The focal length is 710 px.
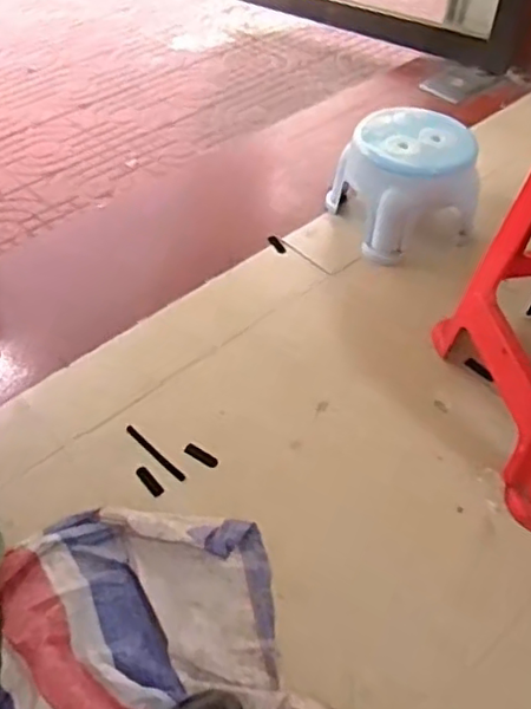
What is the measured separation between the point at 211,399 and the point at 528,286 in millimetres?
614

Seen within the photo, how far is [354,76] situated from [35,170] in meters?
0.895

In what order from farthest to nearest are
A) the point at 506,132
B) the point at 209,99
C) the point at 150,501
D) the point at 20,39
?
the point at 20,39 → the point at 209,99 → the point at 506,132 → the point at 150,501

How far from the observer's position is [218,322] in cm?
120.7

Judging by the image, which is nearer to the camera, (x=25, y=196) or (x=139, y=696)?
(x=139, y=696)

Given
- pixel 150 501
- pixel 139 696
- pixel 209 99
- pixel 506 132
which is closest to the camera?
pixel 139 696

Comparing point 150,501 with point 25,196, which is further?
point 25,196

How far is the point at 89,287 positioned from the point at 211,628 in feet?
2.109

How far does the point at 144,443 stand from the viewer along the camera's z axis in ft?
3.485

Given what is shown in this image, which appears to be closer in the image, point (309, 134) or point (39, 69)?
point (309, 134)

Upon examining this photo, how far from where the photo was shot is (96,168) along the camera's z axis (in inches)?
62.33

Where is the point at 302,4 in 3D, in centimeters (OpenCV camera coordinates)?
(10.6, -103.3, 199.2)

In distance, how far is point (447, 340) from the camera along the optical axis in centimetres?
120.1

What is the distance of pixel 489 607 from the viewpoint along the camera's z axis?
958 mm

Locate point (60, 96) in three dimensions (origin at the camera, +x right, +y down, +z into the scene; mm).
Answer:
(-547, -689, 1792)

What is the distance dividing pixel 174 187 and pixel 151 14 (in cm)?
102.3

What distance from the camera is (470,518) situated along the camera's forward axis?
102.9 cm

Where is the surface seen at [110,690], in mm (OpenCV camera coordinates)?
(-175, 367, 817)

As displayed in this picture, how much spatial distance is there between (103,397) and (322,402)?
346 mm

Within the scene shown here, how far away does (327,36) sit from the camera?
2010 mm

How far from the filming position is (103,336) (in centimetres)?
123.9

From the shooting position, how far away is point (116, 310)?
4.140ft

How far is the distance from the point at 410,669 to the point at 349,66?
1533 mm
